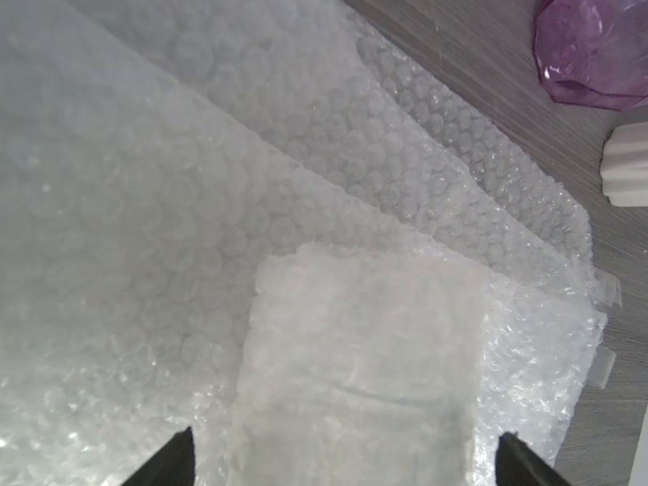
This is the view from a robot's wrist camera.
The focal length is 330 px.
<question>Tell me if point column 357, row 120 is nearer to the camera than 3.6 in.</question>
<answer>no</answer>
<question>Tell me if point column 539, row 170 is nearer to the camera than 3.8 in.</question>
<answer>no</answer>
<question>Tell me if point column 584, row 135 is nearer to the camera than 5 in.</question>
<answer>no</answer>
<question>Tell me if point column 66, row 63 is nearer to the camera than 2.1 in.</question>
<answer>no</answer>
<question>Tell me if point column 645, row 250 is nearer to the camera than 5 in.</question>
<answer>no</answer>
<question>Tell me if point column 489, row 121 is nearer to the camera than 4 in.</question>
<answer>no</answer>
